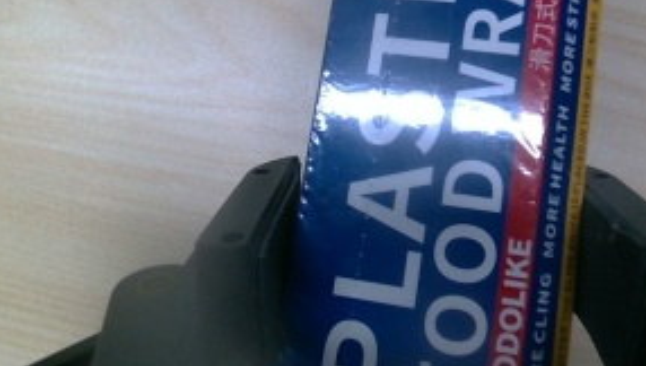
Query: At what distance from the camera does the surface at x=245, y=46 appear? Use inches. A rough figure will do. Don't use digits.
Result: six inches
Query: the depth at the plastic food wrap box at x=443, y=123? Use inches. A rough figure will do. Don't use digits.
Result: three inches
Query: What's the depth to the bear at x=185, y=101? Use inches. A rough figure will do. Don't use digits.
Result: no bear visible
